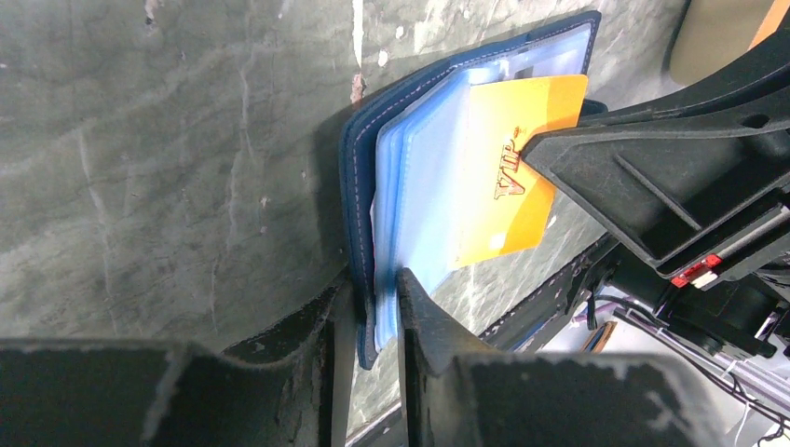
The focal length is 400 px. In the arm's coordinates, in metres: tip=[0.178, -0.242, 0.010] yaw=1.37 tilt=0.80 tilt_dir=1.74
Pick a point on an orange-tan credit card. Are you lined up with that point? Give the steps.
Orange-tan credit card: pixel (512, 177)
Spot straight below the gripper: (363, 262)
Offset right in the image: about 0.068 m
Offset up in the image: about 0.018 m
Image right, in the arm's axes = (cos(yaw), sin(yaw)) = (cos(1.37), sin(1.37)) = (0.199, 0.980)
Image up, in the arm's axes = (-sin(yaw), cos(yaw)) = (-0.980, 0.199)
Move = offset right * image right + offset up * image up = 0.068 * (0.199, 0.980) + 0.018 * (-0.980, 0.199) = (-0.004, 0.070) m
New position = tip + move = (0.178, -0.242) + (-0.004, 0.070) = (0.174, -0.172) m
Distance to move = sqrt((-0.004)^2 + 0.070^2) = 0.070 m
Lined up (within 0.02 m)? 0.070 >= 0.02, so no
